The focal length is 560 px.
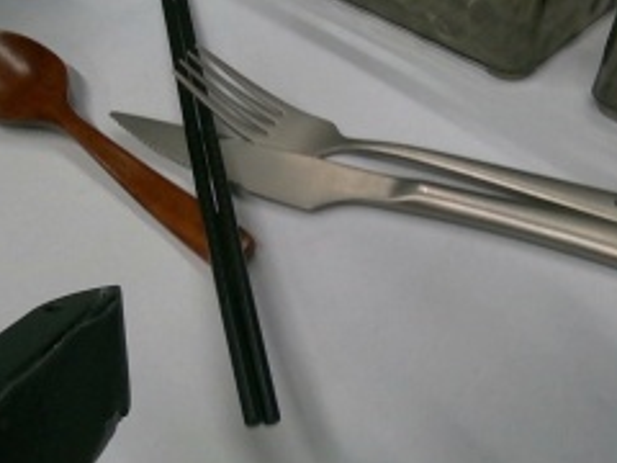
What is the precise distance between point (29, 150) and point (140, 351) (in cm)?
11.5

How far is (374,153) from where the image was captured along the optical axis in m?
0.19

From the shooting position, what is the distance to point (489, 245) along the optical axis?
16.5cm

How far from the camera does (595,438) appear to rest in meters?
0.13

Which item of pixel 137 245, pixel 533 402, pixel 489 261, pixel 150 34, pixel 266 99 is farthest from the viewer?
pixel 150 34

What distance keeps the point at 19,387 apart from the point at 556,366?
123 millimetres

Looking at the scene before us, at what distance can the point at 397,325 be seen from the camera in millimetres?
153

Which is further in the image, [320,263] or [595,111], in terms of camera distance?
[595,111]

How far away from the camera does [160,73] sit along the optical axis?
250mm

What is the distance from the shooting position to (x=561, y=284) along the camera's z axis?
0.15m

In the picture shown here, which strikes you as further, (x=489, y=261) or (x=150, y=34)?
(x=150, y=34)

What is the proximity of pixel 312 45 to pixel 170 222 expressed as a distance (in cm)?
10.8

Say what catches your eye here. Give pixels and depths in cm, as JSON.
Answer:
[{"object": "steel fork", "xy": [410, 147], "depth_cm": 18.8}, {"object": "steel knife", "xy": [461, 204], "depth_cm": 17.0}]

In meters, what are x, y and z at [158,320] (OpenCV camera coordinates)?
(-0.045, 0.027, 0.168)

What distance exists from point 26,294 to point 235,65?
0.12 metres

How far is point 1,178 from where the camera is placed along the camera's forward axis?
222 millimetres

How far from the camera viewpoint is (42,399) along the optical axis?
0.07m

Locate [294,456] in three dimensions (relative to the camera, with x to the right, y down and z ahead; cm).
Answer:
(-0.3, 5.6, 13.5)
